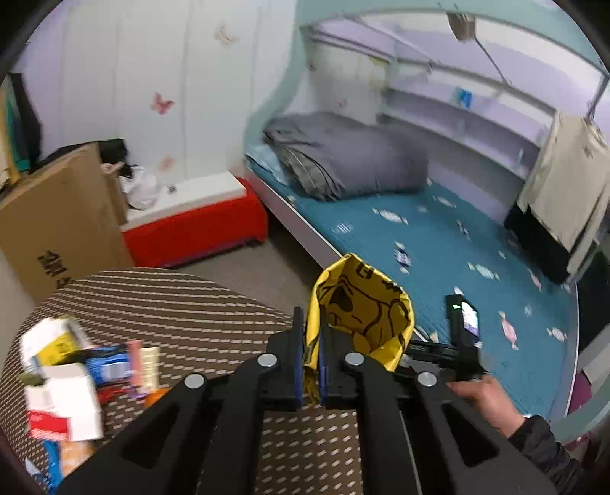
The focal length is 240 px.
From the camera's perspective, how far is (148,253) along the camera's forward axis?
0.986m

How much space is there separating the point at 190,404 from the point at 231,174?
1431 millimetres

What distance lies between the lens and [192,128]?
106.2 centimetres

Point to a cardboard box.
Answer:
(57, 213)

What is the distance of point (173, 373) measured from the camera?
0.606 feet

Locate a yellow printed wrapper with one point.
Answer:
(365,304)

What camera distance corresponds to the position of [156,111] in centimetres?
87.5

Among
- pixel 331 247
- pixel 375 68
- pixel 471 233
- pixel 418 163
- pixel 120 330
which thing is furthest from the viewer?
pixel 375 68

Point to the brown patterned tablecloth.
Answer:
(183, 304)

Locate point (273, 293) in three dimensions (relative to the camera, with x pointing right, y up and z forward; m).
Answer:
(-0.170, -0.196, 1.161)

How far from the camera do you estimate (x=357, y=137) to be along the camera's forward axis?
1.064 meters

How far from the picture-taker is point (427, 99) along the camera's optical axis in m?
1.252

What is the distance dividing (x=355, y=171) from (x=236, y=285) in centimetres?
81.2

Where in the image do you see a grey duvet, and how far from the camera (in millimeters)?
[343,160], 974 millimeters

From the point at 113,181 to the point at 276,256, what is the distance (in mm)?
987

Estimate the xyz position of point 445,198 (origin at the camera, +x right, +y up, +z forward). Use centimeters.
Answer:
(90.2, 36.6, 130.6)

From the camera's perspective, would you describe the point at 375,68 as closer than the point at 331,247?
No

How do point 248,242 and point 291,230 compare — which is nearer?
point 291,230

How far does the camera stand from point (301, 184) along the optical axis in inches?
40.02

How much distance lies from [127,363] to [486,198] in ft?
5.908

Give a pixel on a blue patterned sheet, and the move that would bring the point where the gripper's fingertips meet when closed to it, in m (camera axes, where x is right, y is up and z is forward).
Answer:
(438, 236), offset (0.594, 0.115, 0.815)

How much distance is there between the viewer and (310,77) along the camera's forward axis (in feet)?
3.934
